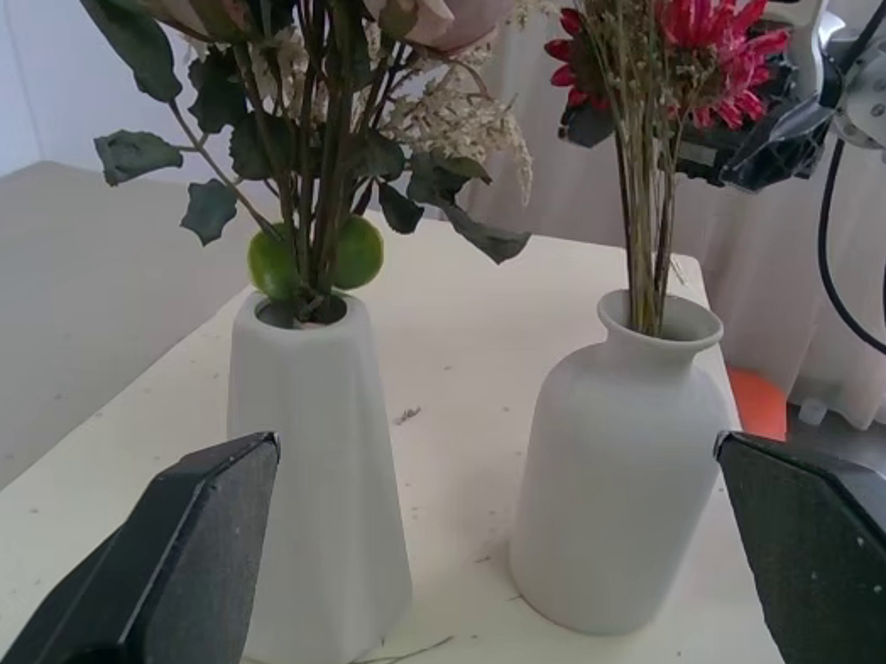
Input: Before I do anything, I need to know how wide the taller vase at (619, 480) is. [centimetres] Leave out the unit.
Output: 7.4
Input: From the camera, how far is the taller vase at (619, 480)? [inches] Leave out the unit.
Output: 9.9
